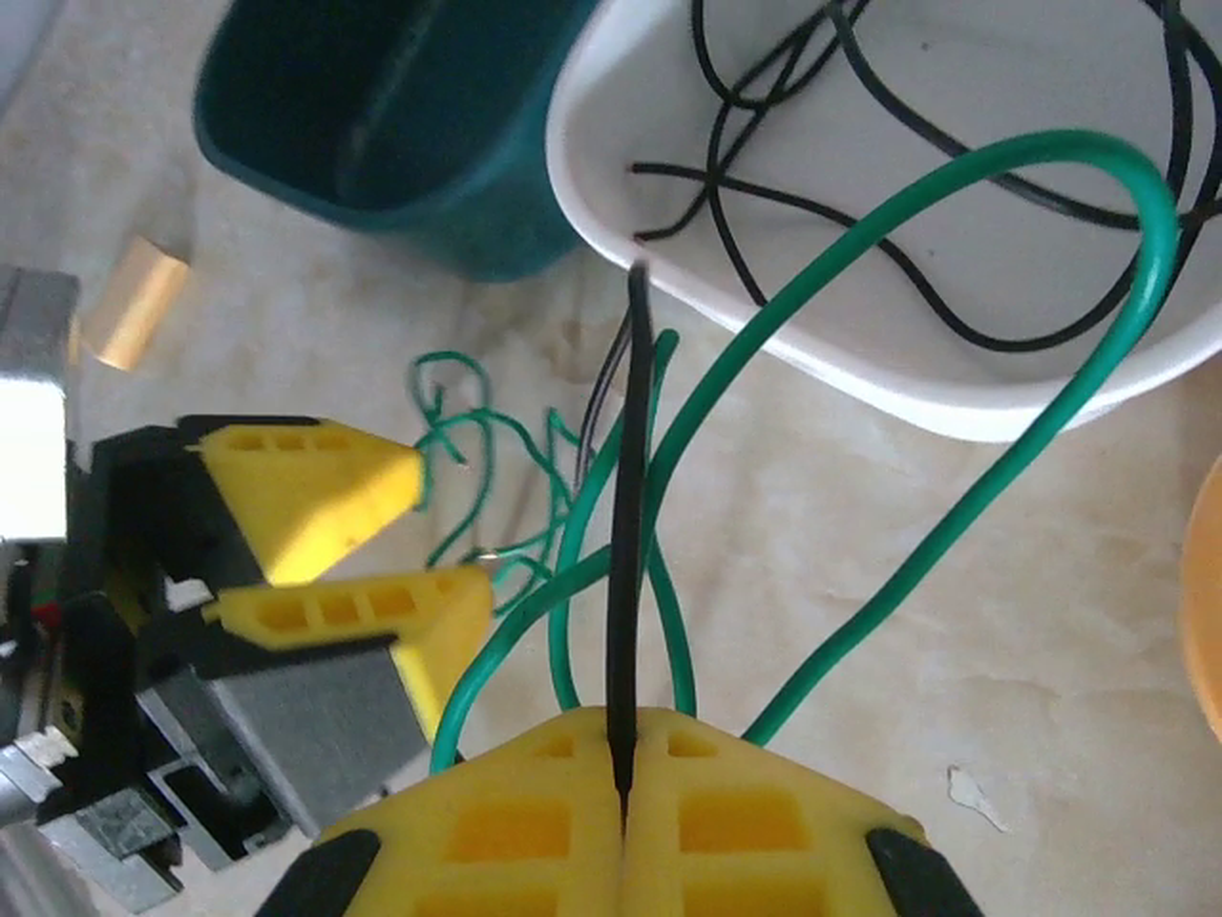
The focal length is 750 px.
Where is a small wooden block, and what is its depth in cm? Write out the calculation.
Position in the image: (146, 281)
Edges: (99, 359), (163, 253)
Span in pixels = sqrt((163 - 99)^2 + (359 - 253)^2) = 124 px
True span ≈ 5.9 cm
Depth = focal length * true span / span in pixels = 750 * 5.9 / 124 = 35.7 cm
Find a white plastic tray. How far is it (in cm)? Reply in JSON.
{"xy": [990, 67], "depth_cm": 21.1}
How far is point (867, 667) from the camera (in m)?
0.19
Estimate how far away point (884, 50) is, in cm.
22.6
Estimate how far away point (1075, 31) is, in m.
0.20
